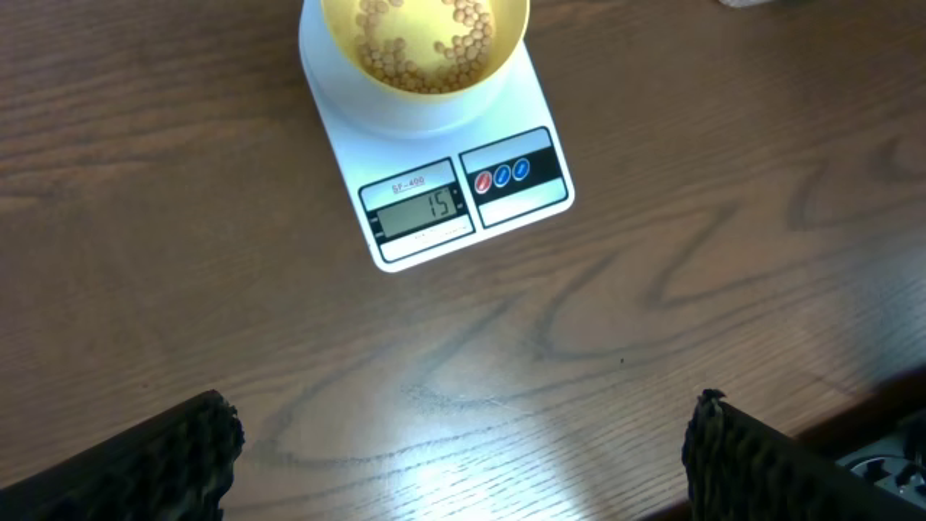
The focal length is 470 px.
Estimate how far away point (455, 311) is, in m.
0.344
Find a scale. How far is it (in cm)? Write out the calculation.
Position in the image: (455, 171)
Opposite edges: (332, 143), (533, 70)
Size in the image = sqrt((533 - 332)**2 + (143 - 70)**2) = 214 px
Actual size ~ 15.0 cm
Distance = focal length * actual size / size in the image = 470 * 15.0 / 214 = 32.9 cm
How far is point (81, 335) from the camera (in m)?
0.313
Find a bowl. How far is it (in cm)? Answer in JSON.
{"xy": [420, 22], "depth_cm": 30.4}
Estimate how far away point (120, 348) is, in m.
0.316
